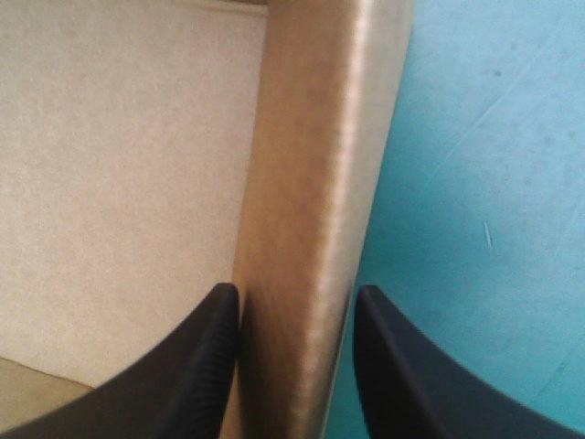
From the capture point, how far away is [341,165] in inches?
3.87

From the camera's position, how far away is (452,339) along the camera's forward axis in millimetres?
167

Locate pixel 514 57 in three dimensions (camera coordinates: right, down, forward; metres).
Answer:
(0.073, -0.046, 0.149)

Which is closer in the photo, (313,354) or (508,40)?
(313,354)

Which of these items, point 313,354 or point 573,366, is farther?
point 573,366

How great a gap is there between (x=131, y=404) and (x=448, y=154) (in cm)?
12.9

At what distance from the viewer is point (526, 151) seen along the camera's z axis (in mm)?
152

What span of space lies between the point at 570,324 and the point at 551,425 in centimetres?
11.2

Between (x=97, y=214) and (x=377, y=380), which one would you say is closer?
(x=377, y=380)

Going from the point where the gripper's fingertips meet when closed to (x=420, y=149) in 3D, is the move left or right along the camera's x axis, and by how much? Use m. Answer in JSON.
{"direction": "right", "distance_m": 0.044}

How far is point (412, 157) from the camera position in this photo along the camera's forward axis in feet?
0.53

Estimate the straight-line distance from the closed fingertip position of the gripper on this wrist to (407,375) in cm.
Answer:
4.8

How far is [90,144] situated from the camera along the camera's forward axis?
0.18 meters

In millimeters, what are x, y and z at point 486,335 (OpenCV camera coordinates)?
(70, 49, 164)

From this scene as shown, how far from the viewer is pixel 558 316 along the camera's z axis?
0.517ft

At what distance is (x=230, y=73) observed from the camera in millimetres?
164

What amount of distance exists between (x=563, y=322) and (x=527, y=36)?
97 millimetres

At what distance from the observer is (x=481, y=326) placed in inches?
6.47

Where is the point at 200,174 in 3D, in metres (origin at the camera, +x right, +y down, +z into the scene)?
(-0.035, -0.009, 0.174)

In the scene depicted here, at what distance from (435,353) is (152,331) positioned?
0.450ft

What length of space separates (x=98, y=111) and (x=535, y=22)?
0.523 ft

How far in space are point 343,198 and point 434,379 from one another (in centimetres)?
4.0

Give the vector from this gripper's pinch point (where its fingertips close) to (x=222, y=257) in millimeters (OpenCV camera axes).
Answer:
(-29, -9, 56)

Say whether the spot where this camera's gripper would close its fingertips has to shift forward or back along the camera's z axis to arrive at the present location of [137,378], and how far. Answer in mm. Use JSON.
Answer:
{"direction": "back", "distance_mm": 47}

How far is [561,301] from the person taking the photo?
156mm
